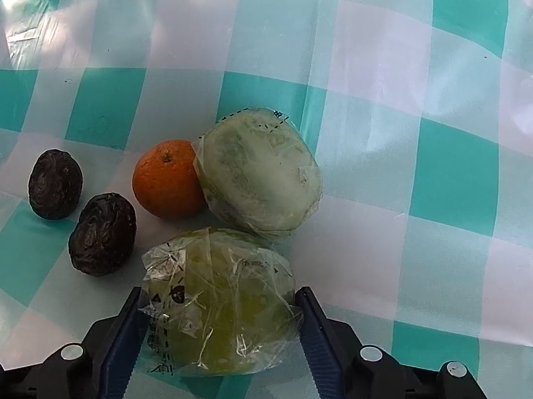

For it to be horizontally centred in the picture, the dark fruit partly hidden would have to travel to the right.
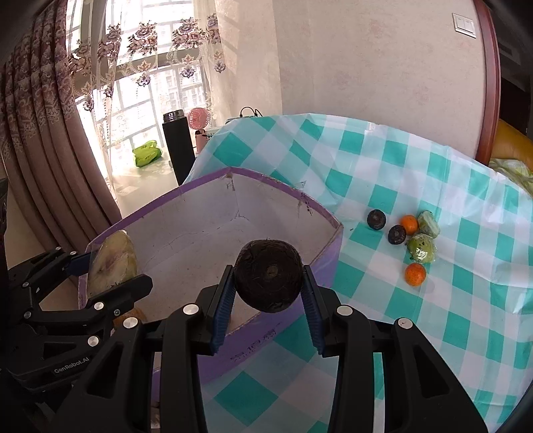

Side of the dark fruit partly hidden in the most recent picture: right.
